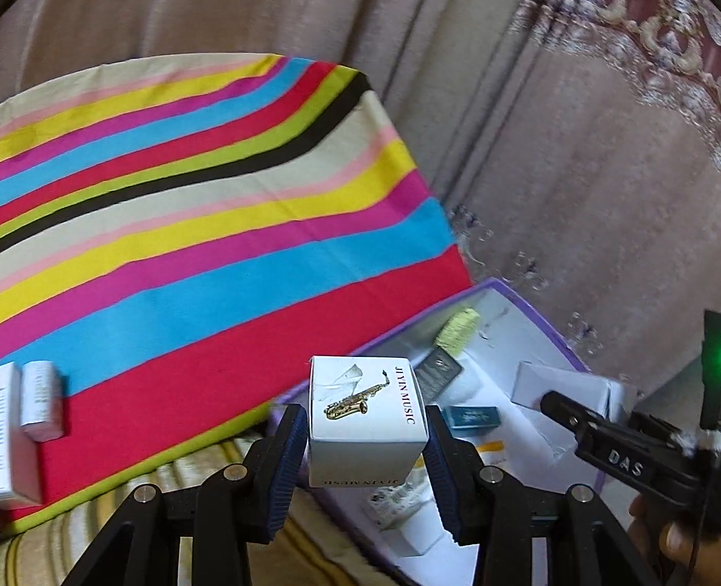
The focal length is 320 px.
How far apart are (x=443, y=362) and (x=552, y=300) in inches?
28.68

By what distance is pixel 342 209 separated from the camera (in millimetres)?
380

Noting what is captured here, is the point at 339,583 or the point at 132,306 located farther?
the point at 132,306

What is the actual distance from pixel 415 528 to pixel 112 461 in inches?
9.05

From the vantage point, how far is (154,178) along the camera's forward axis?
335mm

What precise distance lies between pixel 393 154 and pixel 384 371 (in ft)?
1.110

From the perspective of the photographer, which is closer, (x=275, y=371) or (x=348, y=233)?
(x=275, y=371)

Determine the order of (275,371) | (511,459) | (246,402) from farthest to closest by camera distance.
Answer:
1. (511,459)
2. (275,371)
3. (246,402)

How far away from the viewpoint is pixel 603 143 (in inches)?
22.80

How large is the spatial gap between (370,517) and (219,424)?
15.7 centimetres

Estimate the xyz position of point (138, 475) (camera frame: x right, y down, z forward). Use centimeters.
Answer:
(-12.6, 9.7, 12.4)

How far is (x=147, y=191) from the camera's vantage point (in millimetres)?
310

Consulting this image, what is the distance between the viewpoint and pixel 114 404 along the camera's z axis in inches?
5.71

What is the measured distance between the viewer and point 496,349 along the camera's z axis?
38.7cm

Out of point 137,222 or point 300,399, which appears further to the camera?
point 137,222

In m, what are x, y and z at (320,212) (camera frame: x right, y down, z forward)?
(-0.046, -0.095, 0.362)

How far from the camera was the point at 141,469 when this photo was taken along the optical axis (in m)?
0.125

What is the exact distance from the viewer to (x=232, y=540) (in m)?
0.047

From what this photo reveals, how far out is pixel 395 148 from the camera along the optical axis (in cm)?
37.8

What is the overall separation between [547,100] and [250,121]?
749mm

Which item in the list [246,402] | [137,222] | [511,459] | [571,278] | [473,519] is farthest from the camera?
[571,278]

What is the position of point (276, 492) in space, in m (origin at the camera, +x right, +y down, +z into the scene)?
(-0.022, 0.051, 0.068)

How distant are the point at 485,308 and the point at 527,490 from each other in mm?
336
